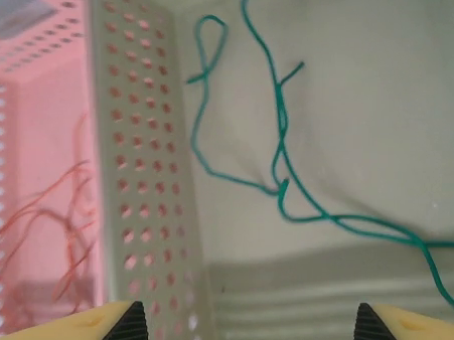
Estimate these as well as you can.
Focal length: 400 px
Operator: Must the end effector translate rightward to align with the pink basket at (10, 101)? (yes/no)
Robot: No
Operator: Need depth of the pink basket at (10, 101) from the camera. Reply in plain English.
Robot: About 397mm from the camera.
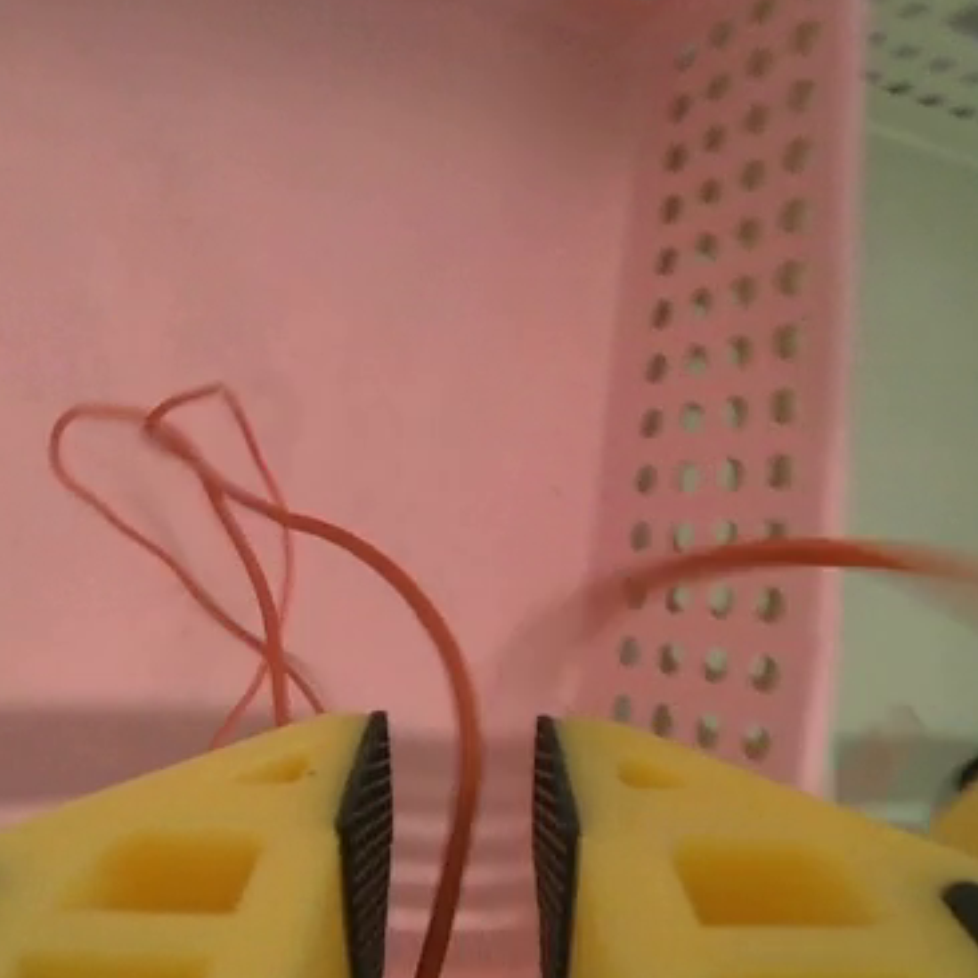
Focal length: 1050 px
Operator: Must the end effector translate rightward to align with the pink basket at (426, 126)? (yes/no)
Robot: No
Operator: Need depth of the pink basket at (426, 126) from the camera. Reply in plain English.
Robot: About 276mm from the camera.
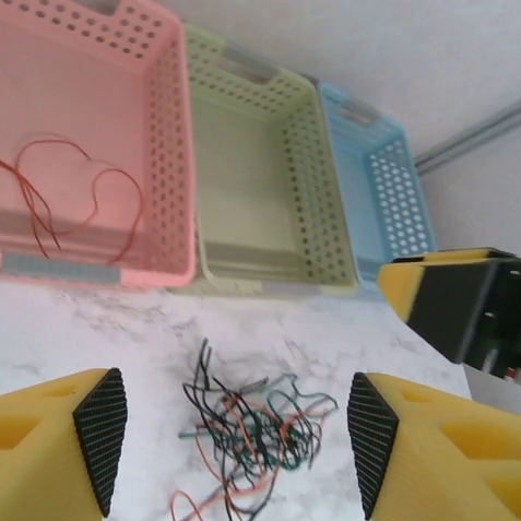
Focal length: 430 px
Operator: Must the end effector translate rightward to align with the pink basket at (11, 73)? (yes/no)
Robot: No
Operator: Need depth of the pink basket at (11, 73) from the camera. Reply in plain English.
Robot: About 398mm from the camera.
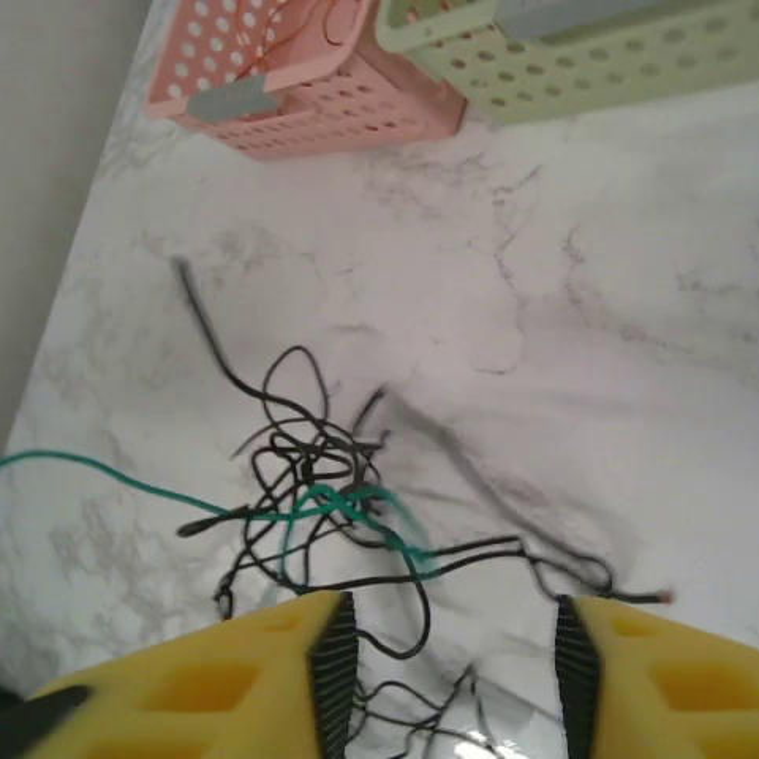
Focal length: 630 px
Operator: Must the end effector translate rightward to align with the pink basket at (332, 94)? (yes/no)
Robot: No
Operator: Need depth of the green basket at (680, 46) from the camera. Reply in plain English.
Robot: About 223mm from the camera.
